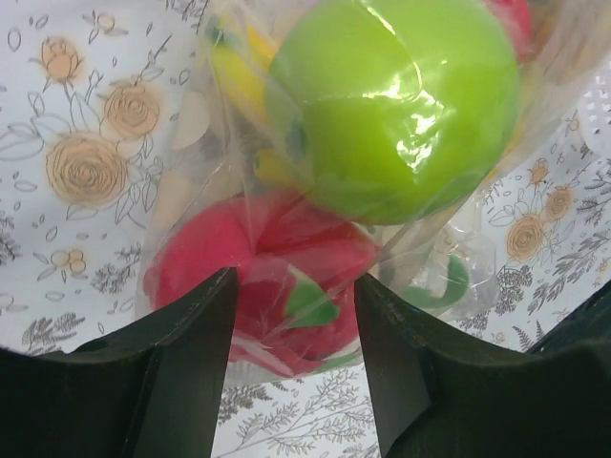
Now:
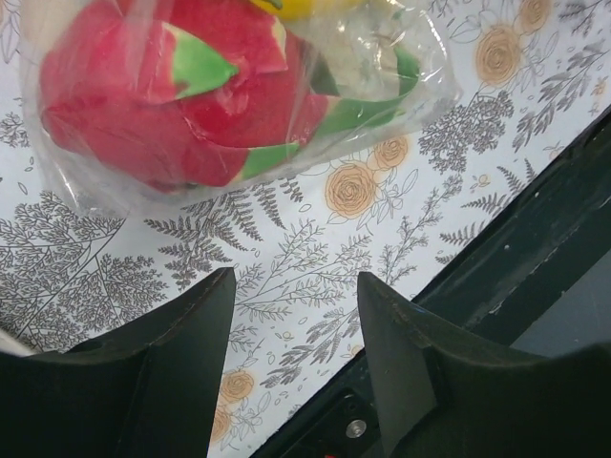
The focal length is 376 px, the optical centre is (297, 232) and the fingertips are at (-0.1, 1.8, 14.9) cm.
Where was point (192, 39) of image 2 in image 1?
[311, 284]
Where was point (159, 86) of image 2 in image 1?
[272, 315]
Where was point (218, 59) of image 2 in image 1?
[329, 307]
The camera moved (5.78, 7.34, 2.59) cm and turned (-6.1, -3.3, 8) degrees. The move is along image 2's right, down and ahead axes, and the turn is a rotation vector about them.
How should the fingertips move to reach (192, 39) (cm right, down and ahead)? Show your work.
Same point in image 1: (311, 284)
Lens distortion: small
With the camera's turn undone = (311, 284) rotated by (6.1, 3.3, -8) degrees = (337, 240)
Disparity in y = 240 - 39 = 201 px
Pixels from centre = 240 - 232 = 8 px
Depth = (focal length * move down - pixels from centre * move ahead) / disparity = (376 * 7.34 - 8 * 2.59) / 201 = (2759.84 - 20.72) / 201 = 2739.12 / 201 = 13.6 cm
Right of the camera: about -3.9 cm
Down from the camera: about -7.1 cm
From the fingertips = (right, down, depth) - fingertips = (-3.9, -7.1, 13.6) - (-0.1, 1.8, 14.9) = (-3.8, -8.9, -1.3) cm
Between the fingers? no
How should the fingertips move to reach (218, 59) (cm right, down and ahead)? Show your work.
Same point in image 1: (329, 307)
Lens distortion: small
With the camera's turn undone = (329, 307) rotated by (6.1, 3.3, -8) degrees = (358, 260)
Disparity in y = 260 - 59 = 201 px
Pixels from centre = 260 - 232 = 28 px
Depth = (focal length * move down - pixels from centre * move ahead) / disparity = (376 * 7.34 - 28 * 2.59) / 201 = (2759.84 - 72.52) / 201 = 2687.32 / 201 = 13.4 cm
Right of the camera = (x - centre x) * depth / focal length = (218 - 297) * 13.4 / 376 = -2.8 cm
Down from the camera = (y - centre y) * depth / focal length = (59 - 232) * 13.4 / 376 = -6.2 cm
From the fingertips = (right, down, depth) - fingertips = (-2.8, -6.2, 13.4) - (-0.1, 1.8, 14.9) = (-2.7, -8.0, -1.5) cm
Between the fingers? no
